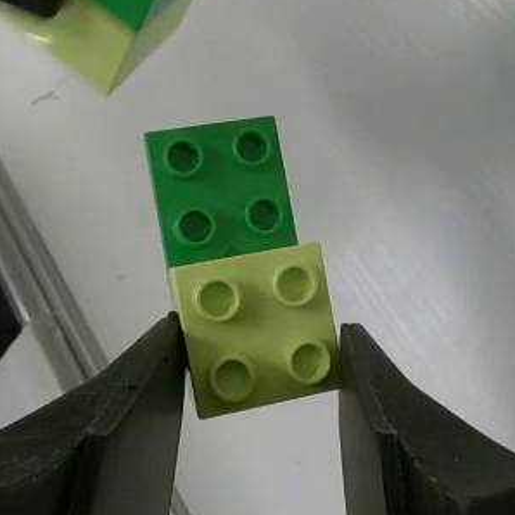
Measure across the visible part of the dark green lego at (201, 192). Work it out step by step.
Physical span: about 3.0 cm
Opposite edges: (155, 201), (285, 178)
Span in pixels = sqrt((285 - 155)^2 + (201 - 178)^2) = 132 px
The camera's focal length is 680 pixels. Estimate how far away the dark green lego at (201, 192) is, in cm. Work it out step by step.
Distance = focal length * physical span / span in pixels = 680 * 3.0 / 132 = 15.5 cm
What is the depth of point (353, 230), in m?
0.320
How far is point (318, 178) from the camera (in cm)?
33.0
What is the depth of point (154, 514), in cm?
11.0
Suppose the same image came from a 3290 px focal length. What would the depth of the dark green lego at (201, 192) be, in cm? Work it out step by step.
Distance = focal length * physical span / span in pixels = 3290 * 3.0 / 132 = 74.8 cm
